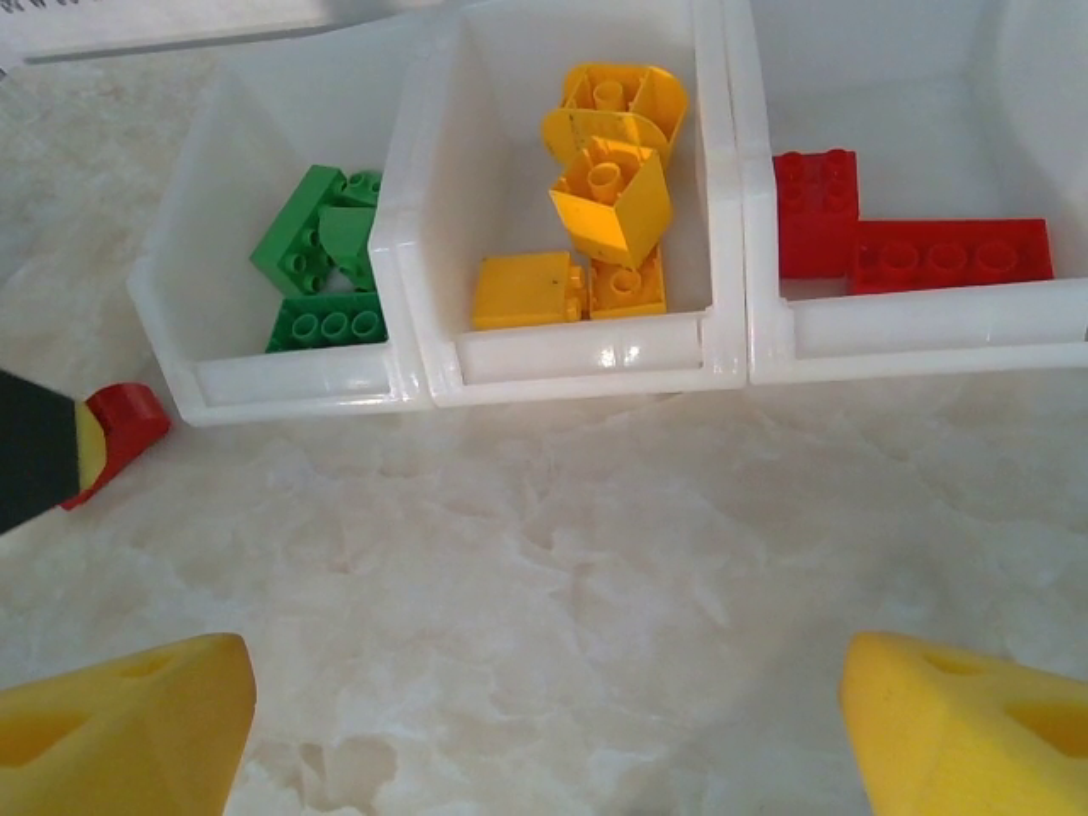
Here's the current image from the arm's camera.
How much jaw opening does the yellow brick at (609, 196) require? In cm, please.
4.8 centimetres
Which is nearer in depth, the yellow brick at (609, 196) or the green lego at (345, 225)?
The yellow brick
